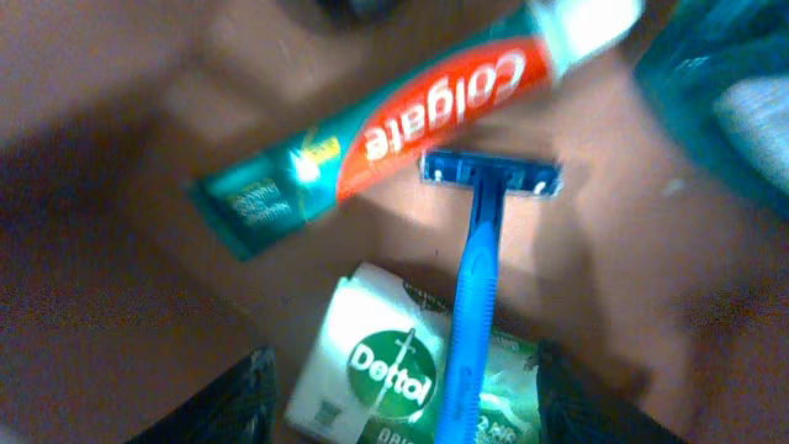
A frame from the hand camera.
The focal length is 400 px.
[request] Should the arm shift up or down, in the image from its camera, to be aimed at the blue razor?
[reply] Up.
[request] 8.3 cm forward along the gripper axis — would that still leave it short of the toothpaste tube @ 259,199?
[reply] No.
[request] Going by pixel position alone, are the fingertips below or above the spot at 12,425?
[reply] Above.
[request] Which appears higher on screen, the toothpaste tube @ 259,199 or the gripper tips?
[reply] The toothpaste tube @ 259,199.
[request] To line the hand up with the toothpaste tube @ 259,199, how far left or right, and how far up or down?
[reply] 4.4 cm left, then 2.2 cm up.
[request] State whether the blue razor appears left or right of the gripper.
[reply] Right.
